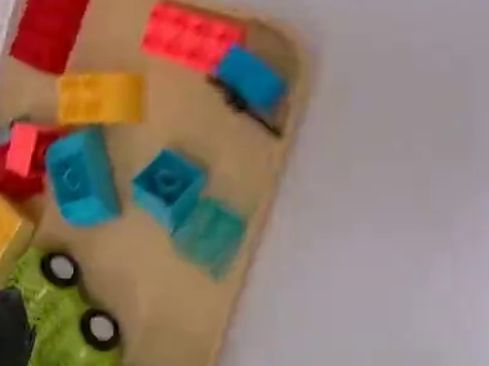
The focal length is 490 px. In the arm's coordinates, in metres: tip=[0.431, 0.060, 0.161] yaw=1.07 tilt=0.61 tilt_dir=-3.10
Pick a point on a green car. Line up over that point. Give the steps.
Green car: pixel (76, 345)
Going straight down, the gripper lands at: (378, 215)
Error right in the picture ≈ -0.184 m
Error up in the picture ≈ -0.085 m
Picture right, in the arm's axes = (cos(yaw), sin(yaw)) = (cos(1.07), sin(1.07)) = (0.480, 0.877)
Picture up, in the arm's axes = (-sin(yaw), cos(yaw)) = (-0.877, 0.480)
Move = error right × picture right + error up × picture up = -0.184 × (0.480, 0.877) + (-0.085) × (-0.877, 0.480) = (-0.014, -0.202) m
Target = tip + move = (0.431, 0.060) + (-0.014, -0.202) = (0.417, -0.142) m
Distance to move = √((-0.014)² + (-0.202)²) = 0.202 m
Lined up before moving (within 0.02 m)? 0.202 ≥ 0.02, so no
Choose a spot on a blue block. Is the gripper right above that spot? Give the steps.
Blue block: pixel (76, 158)
Going straight down, the gripper lands at: (378, 215)
Error right in the picture ≈ -0.186 m
Error up in the picture ≈ 0.033 m
Picture right, in the arm's axes = (cos(yaw), sin(yaw)) = (cos(1.07), sin(1.07)) = (0.480, 0.877)
Picture up, in the arm's axes = (-sin(yaw), cos(yaw)) = (-0.877, 0.480)
Move = error right × picture right + error up × picture up = -0.186 × (0.480, 0.877) + 0.033 × (-0.877, 0.480) = (-0.118, -0.147) m
Target = tip + move = (0.431, 0.060) + (-0.118, -0.147) = (0.313, -0.087) m
Distance to move = √((-0.118)² + (-0.147)²) = 0.189 m
Lined up (within 0.02 m)? 0.189 ≥ 0.02, so no
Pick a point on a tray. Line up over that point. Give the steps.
Tray: pixel (173, 311)
Going straight down, the gripper lands at: (378, 215)
Error right in the picture ≈ -0.130 m
Error up in the picture ≈ -0.065 m
Picture right, in the arm's axes = (cos(yaw), sin(yaw)) = (cos(1.07), sin(1.07)) = (0.480, 0.877)
Picture up, in the arm's axes = (-sin(yaw), cos(yaw)) = (-0.877, 0.480)
Move = error right × picture right + error up × picture up = -0.130 × (0.480, 0.877) + (-0.065) × (-0.877, 0.480) = (-0.005, -0.145) m
Target = tip + move = (0.431, 0.060) + (-0.005, -0.145) = (0.426, -0.085) m
Distance to move = √((-0.005)² + (-0.145)²) = 0.145 m
Lined up before moving (within 0.02 m)? 0.145 ≥ 0.02, so no
